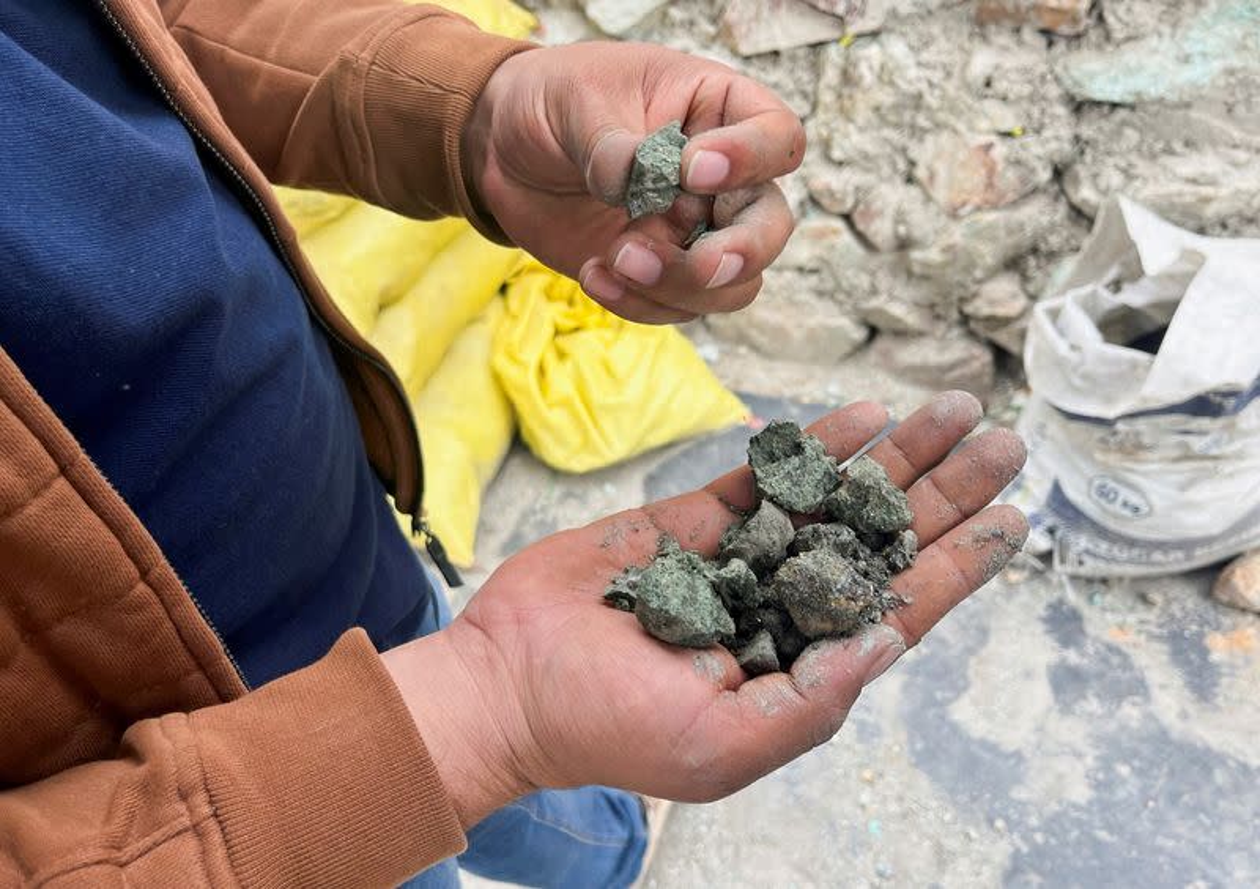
- I'm curious how long the large stone at pixel (x=793, y=322) is. Don't use digits.
- twenty-three centimetres
